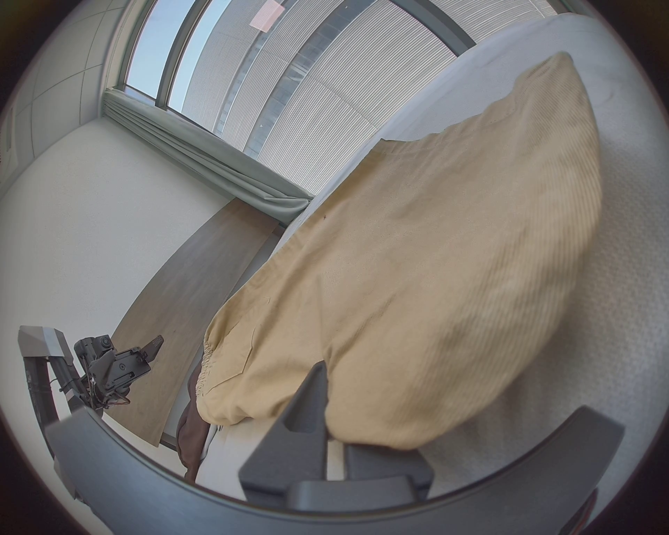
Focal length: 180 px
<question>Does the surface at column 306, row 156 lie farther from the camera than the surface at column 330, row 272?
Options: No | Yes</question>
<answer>Yes</answer>
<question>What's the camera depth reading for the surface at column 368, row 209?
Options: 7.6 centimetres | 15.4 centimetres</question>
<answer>15.4 centimetres</answer>
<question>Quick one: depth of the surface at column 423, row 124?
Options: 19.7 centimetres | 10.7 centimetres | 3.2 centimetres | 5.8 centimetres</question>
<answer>19.7 centimetres</answer>
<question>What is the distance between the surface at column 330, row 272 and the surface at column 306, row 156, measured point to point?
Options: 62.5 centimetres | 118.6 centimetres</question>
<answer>118.6 centimetres</answer>
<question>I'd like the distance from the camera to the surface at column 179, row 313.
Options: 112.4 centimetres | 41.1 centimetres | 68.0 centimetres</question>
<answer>68.0 centimetres</answer>
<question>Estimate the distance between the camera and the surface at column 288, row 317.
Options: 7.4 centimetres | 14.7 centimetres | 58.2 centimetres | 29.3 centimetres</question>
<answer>14.7 centimetres</answer>
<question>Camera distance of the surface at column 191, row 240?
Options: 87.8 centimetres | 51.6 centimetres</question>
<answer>87.8 centimetres</answer>
